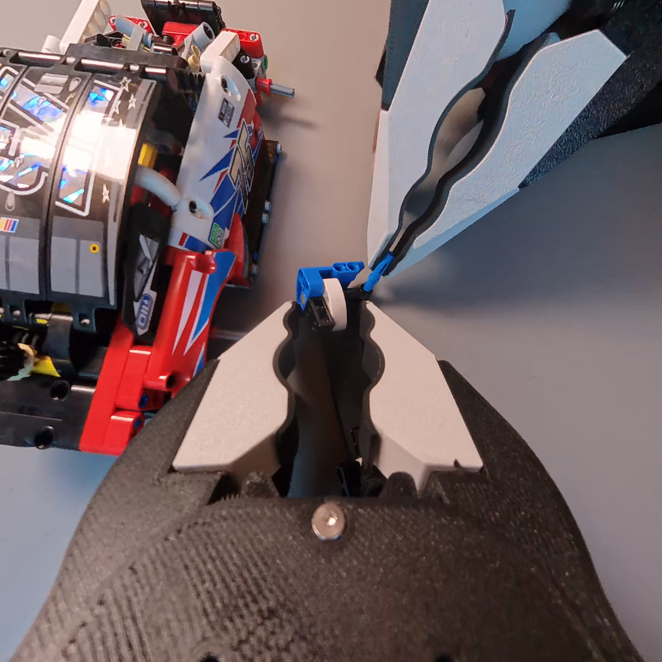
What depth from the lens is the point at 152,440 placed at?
68 millimetres

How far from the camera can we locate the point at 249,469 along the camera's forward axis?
0.065 meters

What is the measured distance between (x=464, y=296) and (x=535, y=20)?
10.7 centimetres

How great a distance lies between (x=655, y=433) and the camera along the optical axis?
144mm

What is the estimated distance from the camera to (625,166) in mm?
175

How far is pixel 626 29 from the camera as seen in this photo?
0.082 metres

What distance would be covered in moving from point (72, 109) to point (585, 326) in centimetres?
24.9

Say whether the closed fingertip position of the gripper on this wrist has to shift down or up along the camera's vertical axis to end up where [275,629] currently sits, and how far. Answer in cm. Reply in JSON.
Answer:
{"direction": "down", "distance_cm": 5.6}

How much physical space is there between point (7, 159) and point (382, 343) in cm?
14.1

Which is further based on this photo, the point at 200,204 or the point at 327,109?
the point at 327,109

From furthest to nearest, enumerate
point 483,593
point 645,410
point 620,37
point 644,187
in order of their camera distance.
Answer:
point 644,187
point 645,410
point 620,37
point 483,593

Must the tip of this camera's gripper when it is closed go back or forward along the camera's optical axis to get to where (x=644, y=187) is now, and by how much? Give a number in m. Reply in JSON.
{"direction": "forward", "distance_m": 0.019}

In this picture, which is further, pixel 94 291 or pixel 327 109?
pixel 327 109

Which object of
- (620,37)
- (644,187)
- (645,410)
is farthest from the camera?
(644,187)

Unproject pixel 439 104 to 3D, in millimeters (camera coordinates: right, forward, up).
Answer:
(38, 97, 79)

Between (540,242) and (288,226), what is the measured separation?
0.493ft

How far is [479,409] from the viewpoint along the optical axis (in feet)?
0.253

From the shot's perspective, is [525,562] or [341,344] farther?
[341,344]

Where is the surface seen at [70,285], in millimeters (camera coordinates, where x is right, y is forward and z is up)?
(-87, 93, 15)

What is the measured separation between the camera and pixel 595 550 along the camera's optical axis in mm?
133

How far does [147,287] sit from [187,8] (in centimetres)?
17.1

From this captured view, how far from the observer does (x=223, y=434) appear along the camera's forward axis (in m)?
0.069

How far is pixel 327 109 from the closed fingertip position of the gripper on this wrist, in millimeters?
134

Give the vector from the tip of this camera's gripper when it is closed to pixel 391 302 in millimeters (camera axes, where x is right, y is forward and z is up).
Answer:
(34, 4, 2)

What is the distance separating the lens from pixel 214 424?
72 mm

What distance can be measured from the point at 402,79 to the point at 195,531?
0.137 meters

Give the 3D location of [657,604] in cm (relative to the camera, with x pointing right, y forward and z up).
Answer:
(15.0, 12.8, -12.6)
